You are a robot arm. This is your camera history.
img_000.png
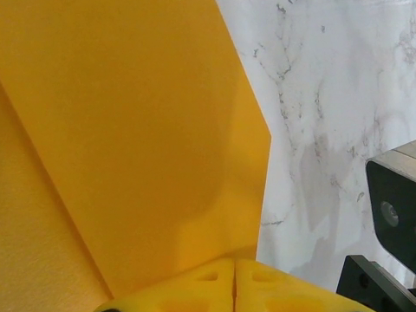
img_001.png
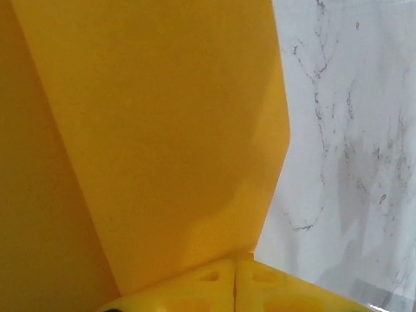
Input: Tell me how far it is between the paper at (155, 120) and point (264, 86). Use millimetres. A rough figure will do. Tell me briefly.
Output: Around 40 mm.
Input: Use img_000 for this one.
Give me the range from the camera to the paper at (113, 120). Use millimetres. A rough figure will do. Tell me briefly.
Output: 76 mm, roughly.
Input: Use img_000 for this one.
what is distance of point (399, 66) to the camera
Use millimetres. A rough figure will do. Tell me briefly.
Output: Roughly 278 mm.
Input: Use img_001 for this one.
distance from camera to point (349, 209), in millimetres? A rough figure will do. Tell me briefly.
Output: Approximately 177 mm.
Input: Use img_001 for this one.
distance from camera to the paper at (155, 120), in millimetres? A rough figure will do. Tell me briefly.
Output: Approximately 73 mm.
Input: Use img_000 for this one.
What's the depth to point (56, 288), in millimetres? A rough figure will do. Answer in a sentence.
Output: The camera is 75 mm from point (56, 288).
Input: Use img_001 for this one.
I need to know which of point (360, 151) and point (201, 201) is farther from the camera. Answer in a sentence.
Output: That's point (360, 151).
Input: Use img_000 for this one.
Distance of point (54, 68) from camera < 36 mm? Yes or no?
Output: No.
